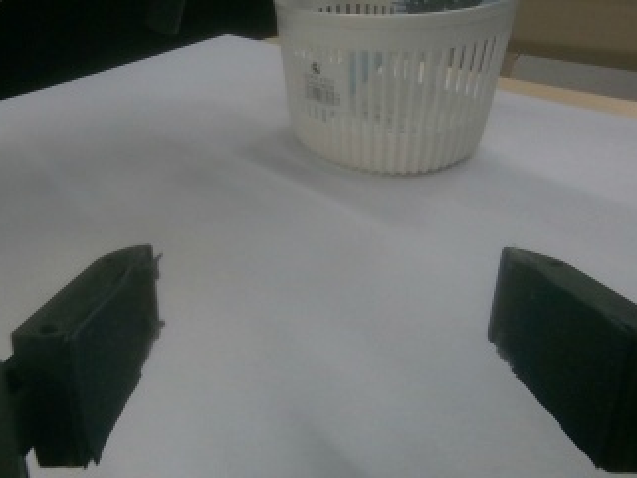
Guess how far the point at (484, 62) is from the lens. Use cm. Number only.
26.4
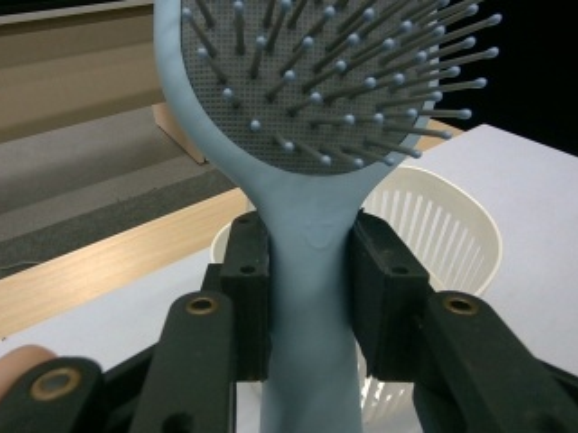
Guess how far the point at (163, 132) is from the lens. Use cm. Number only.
212.9
